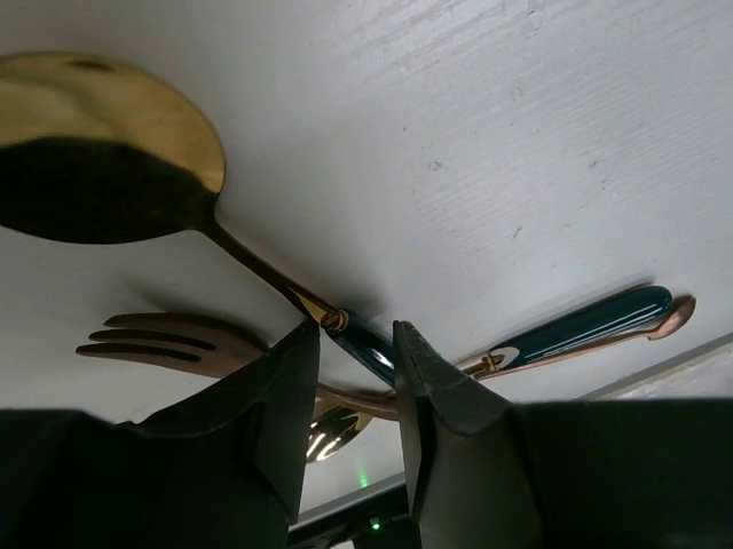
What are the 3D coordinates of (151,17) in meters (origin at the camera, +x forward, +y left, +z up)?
(0.069, 0.034, 0.041)

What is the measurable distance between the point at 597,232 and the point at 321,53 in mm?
115

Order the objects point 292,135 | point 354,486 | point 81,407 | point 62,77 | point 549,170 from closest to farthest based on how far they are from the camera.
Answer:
point 62,77 < point 292,135 < point 549,170 < point 81,407 < point 354,486

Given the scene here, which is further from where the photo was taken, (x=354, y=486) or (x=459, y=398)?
(x=354, y=486)

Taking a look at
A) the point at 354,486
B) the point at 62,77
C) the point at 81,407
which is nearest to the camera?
the point at 62,77

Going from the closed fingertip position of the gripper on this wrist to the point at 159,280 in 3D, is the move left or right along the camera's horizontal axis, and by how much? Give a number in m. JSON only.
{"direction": "left", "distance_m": 0.047}

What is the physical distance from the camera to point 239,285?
0.121 m

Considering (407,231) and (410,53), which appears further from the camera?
(407,231)

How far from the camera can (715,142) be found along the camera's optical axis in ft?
0.435

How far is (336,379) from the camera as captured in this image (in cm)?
18.0

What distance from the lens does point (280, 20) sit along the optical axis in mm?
74

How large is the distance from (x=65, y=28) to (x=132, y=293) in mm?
63

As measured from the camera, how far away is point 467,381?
0.092 metres

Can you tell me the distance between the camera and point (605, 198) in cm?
13.9

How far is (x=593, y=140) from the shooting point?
0.117 m

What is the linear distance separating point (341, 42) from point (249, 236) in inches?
1.95

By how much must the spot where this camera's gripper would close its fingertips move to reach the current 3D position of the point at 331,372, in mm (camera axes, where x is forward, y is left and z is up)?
(25, 9, -19)

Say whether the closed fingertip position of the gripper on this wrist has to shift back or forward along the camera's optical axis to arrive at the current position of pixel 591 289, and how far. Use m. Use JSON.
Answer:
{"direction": "forward", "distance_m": 0.035}

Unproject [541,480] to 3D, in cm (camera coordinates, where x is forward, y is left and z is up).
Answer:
(3.5, -1.3, -1.6)

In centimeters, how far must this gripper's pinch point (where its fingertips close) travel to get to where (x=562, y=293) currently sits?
8.9

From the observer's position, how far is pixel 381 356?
154 mm

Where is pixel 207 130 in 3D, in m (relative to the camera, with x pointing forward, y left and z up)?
(0.084, 0.030, 0.028)

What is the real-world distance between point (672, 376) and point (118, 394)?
0.355 metres

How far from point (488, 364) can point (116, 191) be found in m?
0.163

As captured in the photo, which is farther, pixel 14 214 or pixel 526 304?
pixel 526 304

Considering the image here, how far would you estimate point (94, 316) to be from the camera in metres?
0.114

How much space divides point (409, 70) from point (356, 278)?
0.206 ft
